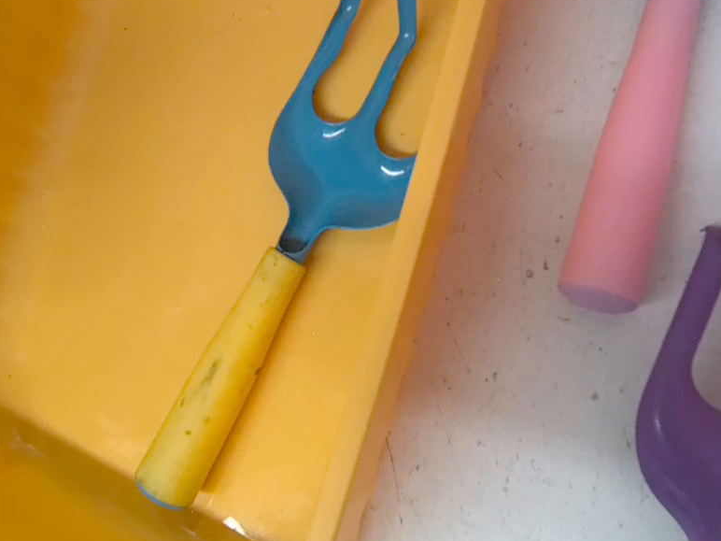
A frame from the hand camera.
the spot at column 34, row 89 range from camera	33 cm
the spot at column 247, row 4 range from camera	30 cm
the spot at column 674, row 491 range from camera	18 cm
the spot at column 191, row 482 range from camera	25 cm
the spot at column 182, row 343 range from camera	28 cm
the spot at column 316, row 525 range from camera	17 cm
